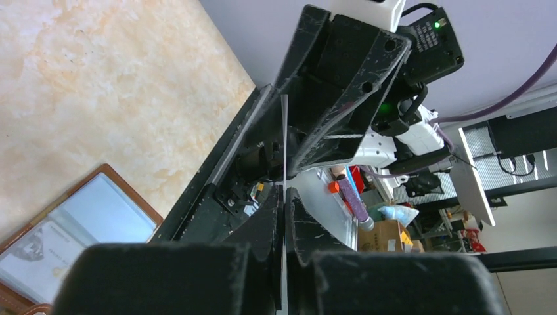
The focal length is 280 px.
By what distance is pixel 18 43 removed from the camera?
1.006 feet

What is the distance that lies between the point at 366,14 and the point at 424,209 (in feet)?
17.693

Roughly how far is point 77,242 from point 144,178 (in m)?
0.115

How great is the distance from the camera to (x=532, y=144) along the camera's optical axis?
2.843 ft

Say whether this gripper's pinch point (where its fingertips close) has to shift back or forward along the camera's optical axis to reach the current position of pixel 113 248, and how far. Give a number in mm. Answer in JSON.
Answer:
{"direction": "back", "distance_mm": 116}

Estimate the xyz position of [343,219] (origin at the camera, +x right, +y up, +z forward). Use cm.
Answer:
(19.8, -20.2, 92.4)

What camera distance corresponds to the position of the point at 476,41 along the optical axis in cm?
61.4

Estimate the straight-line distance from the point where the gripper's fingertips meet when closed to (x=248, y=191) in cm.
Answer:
41.2

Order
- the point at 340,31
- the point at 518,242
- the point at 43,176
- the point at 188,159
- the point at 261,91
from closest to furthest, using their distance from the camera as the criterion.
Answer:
the point at 340,31 < the point at 43,176 < the point at 188,159 < the point at 261,91 < the point at 518,242

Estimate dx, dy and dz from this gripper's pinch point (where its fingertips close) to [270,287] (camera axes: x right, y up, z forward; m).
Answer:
(-0.002, -0.004, -0.099)

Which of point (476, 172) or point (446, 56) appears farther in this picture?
point (476, 172)

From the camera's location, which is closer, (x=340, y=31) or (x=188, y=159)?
(x=340, y=31)

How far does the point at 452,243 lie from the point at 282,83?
6679mm

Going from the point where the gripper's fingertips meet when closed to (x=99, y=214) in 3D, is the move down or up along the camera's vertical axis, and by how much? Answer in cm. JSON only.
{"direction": "down", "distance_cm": 4.4}

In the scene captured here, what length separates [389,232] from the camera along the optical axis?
2819mm

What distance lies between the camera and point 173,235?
0.400m

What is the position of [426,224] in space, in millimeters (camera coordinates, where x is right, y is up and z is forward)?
(2754, -1290, 5416)

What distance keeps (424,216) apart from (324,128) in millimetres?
5850

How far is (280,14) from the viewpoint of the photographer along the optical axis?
647 millimetres

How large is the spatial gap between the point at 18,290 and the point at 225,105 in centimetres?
42.5

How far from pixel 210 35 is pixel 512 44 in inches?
25.88

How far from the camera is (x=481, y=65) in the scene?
65.3cm

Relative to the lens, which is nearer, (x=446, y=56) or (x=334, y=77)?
(x=334, y=77)

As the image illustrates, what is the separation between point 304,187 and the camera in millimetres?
761

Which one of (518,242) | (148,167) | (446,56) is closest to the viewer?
(446,56)

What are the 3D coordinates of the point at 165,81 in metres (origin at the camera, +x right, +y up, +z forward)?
(-0.194, 0.126, 0.468)

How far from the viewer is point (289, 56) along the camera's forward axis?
0.707 ft
